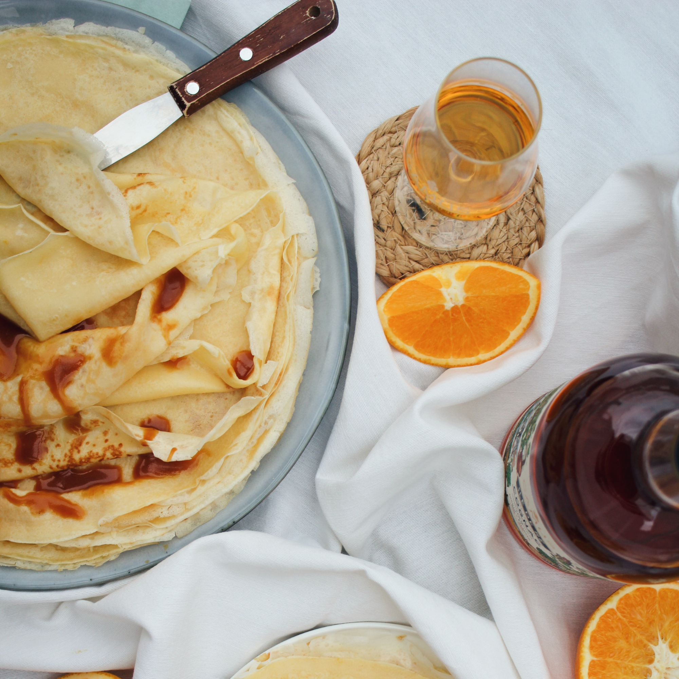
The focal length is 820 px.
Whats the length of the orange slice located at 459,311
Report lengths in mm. approximately 79 millimeters
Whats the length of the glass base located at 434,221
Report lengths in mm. approximately 46 millimeters
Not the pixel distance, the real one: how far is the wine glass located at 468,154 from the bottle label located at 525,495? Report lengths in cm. approximately 16.3 centimeters
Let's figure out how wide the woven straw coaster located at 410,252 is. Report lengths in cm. approximately 9.3 centimeters
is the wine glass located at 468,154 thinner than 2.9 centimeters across no
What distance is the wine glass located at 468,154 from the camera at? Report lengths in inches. approximately 15.7 inches
